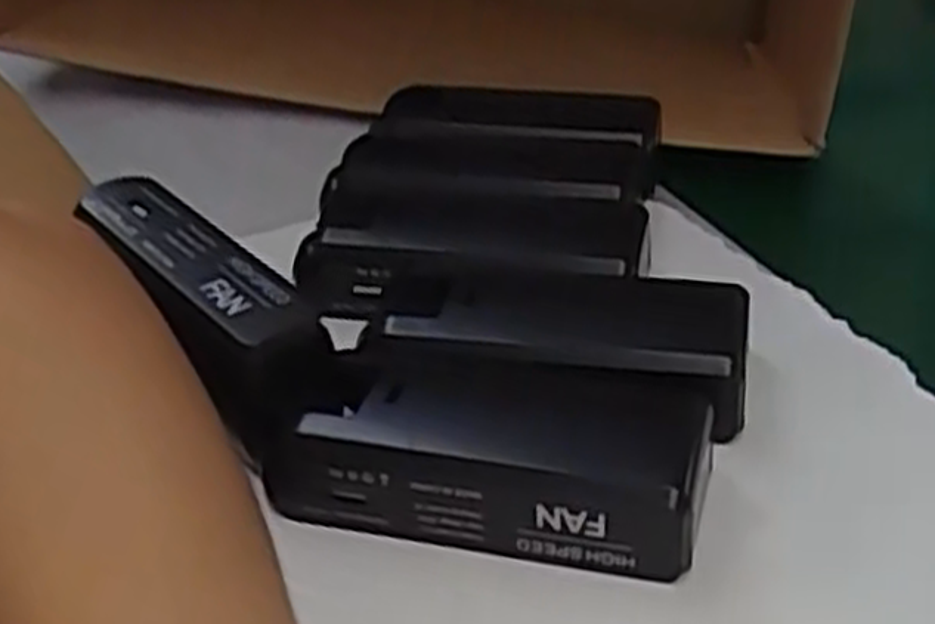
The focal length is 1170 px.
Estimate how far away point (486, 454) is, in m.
0.280
